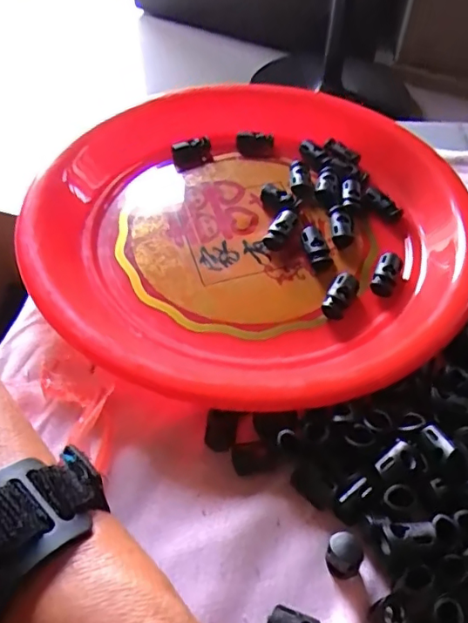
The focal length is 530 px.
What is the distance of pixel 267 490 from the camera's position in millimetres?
235

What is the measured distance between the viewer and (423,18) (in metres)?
1.26

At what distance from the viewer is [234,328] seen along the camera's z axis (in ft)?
0.95

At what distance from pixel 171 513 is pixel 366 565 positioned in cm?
8.4

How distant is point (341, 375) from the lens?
24.9 centimetres

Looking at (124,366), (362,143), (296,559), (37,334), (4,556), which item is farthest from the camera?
(362,143)

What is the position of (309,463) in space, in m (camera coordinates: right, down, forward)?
(0.033, 0.067, 0.233)

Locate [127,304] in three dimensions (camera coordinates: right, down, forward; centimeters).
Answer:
(-5.8, -0.4, 29.4)

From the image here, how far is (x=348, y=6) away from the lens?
1088mm

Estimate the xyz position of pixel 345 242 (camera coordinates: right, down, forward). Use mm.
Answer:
(67, -41, 319)

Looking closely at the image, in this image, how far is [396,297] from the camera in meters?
0.30

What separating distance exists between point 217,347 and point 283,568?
0.11 meters

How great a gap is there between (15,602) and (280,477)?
116 millimetres

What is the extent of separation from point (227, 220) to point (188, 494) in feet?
0.56

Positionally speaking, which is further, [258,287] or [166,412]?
[258,287]

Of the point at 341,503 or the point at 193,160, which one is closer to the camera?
the point at 341,503

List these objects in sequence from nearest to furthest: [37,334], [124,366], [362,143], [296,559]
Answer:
[296,559] → [124,366] → [37,334] → [362,143]

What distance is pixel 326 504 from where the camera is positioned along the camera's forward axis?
8.93 inches

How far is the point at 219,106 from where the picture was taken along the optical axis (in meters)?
0.38

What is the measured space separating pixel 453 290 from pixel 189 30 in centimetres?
140.0

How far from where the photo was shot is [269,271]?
30.8 cm

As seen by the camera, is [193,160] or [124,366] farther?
[193,160]

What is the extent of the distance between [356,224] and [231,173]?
0.305 feet
